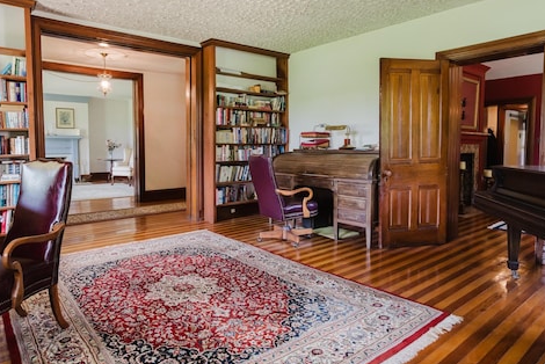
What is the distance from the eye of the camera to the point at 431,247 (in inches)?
158

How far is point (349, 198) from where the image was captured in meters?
4.03

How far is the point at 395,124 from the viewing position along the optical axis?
3804 millimetres

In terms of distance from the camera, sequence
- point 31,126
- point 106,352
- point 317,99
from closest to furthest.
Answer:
point 106,352
point 31,126
point 317,99

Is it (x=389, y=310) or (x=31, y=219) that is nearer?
(x=31, y=219)

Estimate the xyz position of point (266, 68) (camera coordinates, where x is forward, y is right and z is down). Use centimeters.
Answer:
(558, -12, -189)

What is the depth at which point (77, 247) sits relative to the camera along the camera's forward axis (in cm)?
353

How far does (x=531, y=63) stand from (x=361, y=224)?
4997mm

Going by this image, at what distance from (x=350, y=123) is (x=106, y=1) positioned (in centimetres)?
337

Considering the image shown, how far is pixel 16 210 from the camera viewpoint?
204cm

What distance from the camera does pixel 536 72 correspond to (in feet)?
23.6

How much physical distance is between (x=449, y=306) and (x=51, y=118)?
10188 millimetres

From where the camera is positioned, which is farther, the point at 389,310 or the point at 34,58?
the point at 34,58

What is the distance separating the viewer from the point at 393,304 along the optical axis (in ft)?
8.25

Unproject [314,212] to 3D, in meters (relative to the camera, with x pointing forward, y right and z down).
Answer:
(4.04, 0.47, 0.35)

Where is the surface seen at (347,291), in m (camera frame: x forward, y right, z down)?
(2.70, 0.55, 0.82)

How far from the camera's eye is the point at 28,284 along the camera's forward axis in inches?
68.0

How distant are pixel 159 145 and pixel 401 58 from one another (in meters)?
4.59

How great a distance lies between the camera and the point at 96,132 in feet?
31.8

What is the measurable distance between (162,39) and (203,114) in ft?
3.80

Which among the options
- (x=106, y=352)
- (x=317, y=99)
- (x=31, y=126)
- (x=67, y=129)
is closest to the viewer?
(x=106, y=352)

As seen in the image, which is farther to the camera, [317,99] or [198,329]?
[317,99]

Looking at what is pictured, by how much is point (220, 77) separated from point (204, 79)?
0.27 metres
